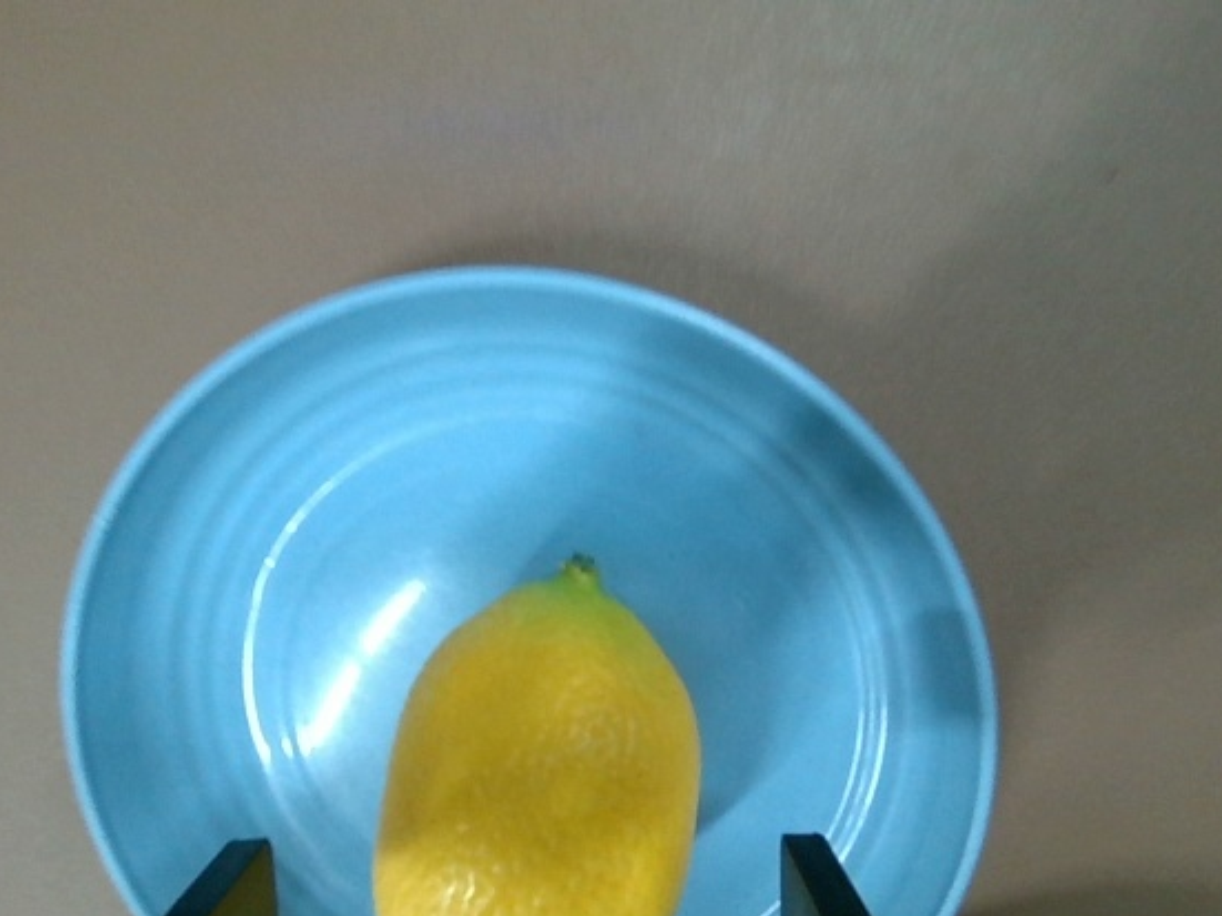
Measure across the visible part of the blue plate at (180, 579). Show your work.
Real span ≈ 18.4 cm
Opposite edges: (63, 666), (990, 666)
Span in the image = 990 - 63 = 927 px
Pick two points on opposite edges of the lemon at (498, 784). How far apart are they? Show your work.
Real span ≈ 5.7 cm
Opposite edges: (388, 763), (698, 823)
Span in the image = √((698 - 388)² + (823 - 763)²) = 316 px
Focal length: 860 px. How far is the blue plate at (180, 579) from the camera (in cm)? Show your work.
Distance = focal length · real span / span in the image = 860 · 18.4 / 927 = 17.1 cm
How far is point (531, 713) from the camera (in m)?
0.145
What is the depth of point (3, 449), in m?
0.204
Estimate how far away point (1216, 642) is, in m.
0.181
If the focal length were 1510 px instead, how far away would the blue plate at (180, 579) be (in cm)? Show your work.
Distance = focal length · real span / span in the image = 1510 · 18.4 / 927 = 30.0 cm
